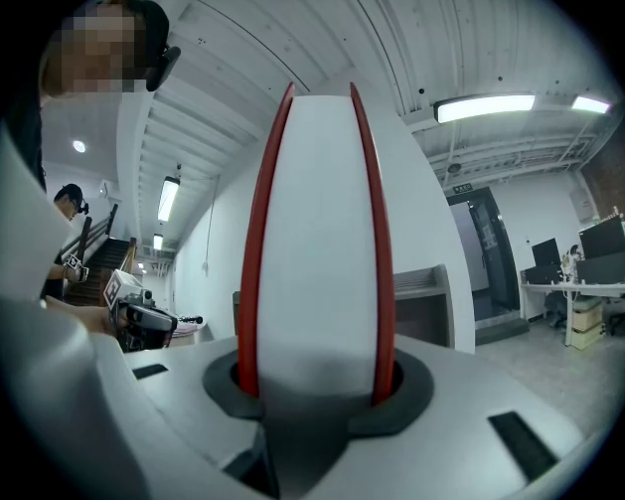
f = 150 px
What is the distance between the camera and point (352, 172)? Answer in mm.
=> 69 mm
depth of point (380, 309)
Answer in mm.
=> 55 mm
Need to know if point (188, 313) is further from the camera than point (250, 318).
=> yes
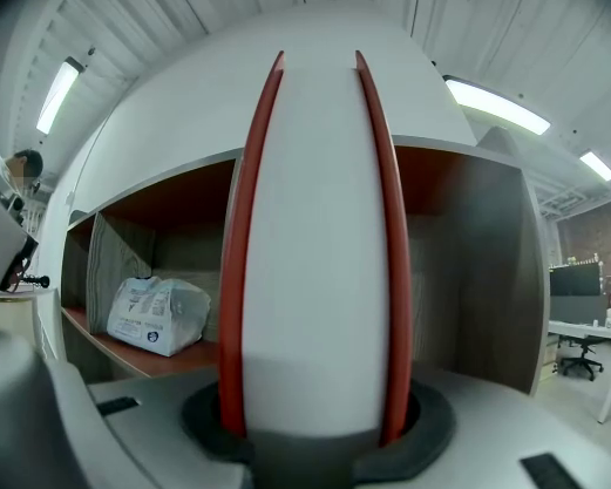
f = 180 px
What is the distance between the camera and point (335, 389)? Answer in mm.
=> 58 mm
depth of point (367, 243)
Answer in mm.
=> 75 mm
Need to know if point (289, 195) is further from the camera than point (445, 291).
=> no
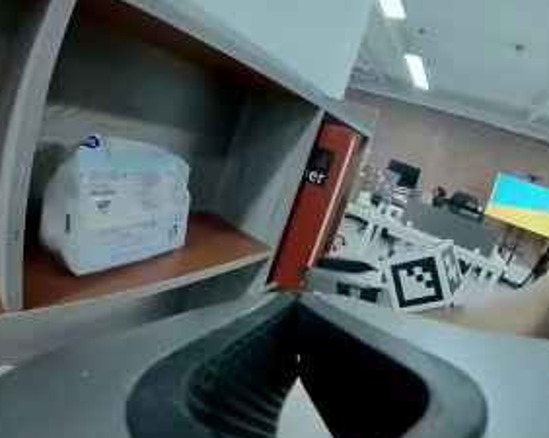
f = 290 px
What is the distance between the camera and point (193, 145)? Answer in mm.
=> 390 mm
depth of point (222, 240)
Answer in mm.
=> 389 mm
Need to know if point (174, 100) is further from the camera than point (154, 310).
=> no
